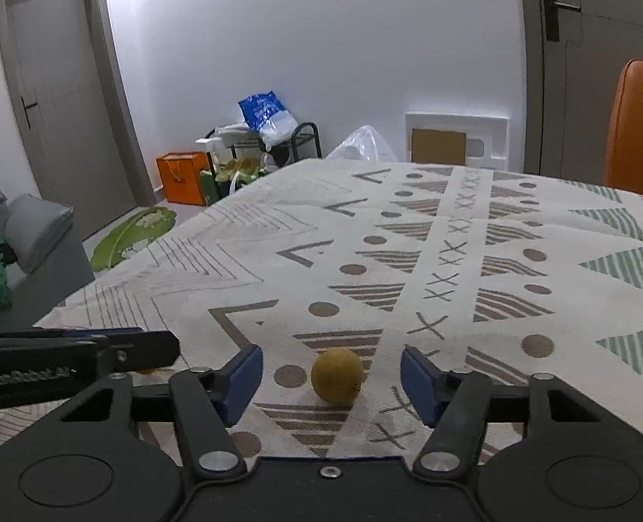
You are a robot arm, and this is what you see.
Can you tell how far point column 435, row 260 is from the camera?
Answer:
26.1 centimetres
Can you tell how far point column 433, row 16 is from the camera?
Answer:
127.8 centimetres
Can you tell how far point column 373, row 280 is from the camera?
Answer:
24.9 centimetres
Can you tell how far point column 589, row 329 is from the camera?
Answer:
17.5 centimetres
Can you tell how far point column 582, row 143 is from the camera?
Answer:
121.8 centimetres
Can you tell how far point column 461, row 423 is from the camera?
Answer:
6.7 centimetres
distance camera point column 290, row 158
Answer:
189.3 centimetres
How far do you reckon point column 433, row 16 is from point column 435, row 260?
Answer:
148.3 centimetres
